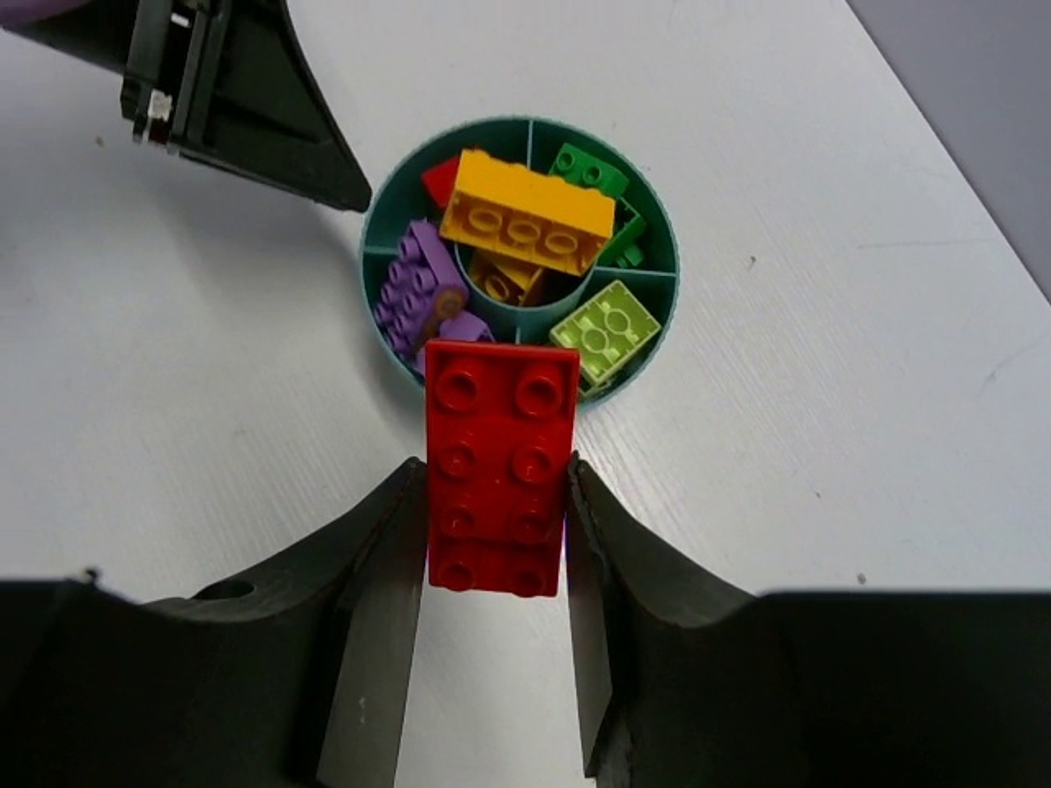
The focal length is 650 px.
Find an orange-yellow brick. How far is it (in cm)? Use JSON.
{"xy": [523, 214], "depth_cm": 24.8}
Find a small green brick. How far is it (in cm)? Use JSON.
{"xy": [611, 327], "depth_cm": 27.9}
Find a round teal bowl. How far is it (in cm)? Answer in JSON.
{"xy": [523, 140], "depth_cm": 31.5}
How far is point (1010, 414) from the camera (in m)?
0.410
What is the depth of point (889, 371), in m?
0.407
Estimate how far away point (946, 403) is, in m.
0.407
